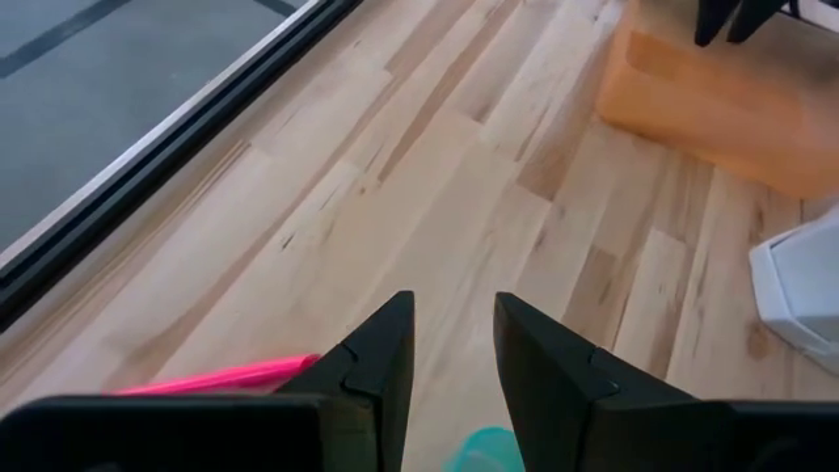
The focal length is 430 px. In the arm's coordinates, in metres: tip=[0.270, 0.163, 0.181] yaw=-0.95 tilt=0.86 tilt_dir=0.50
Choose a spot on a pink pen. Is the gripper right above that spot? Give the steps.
Pink pen: at (216, 382)
Where the gripper would land: (398, 412)
Error right in the picture ~ -0.116 m
Error up in the picture ~ 0.015 m
Picture right, in the arm's axes = (cos(yaw), sin(yaw)) = (cos(-0.95), sin(-0.95)) = (0.582, -0.813)
Picture up, in the arm's axes = (-sin(yaw), cos(yaw)) = (0.813, 0.582)
Move = error right * picture right + error up * picture up = -0.116 * (0.582, -0.813) + 0.015 * (0.813, 0.582) = (-0.055, 0.103) m
New position = tip + move = (0.270, 0.163) + (-0.055, 0.103) = (0.215, 0.266) m
Length of the move = sqrt((-0.055)**2 + 0.103**2) = 0.117 m
Lined up (within 0.02 m)? 0.117 >= 0.02, so no
